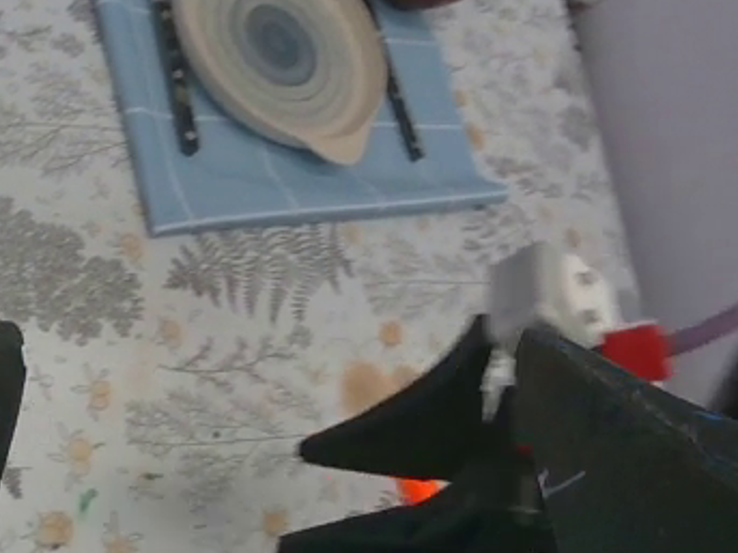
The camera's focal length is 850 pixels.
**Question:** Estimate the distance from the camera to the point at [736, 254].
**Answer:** 33 in.

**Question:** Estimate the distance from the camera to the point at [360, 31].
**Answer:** 27 in.

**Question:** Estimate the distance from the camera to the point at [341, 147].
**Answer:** 25 in.

